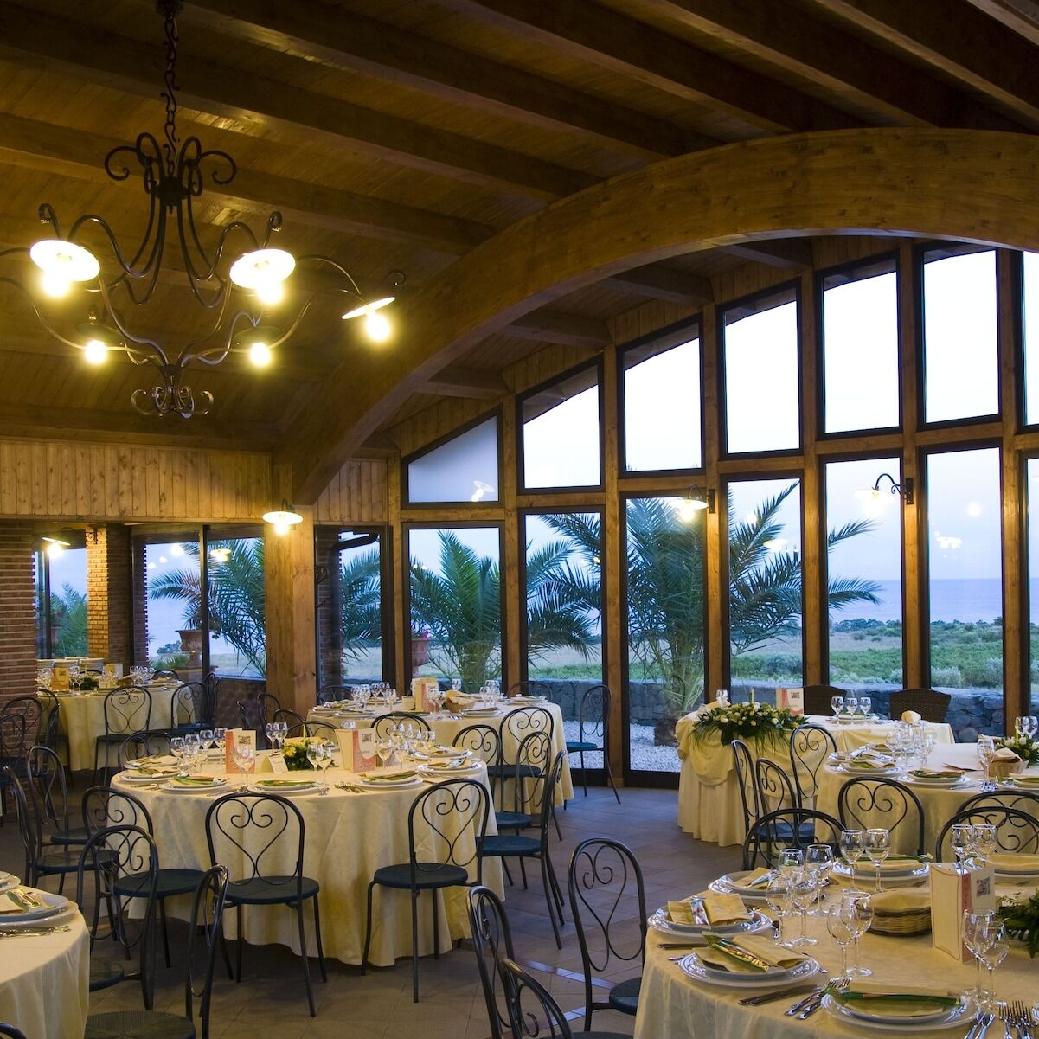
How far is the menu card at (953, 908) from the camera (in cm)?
330.5
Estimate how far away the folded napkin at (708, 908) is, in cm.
368.0
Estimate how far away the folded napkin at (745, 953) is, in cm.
323.2
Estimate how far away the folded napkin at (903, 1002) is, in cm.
287.1
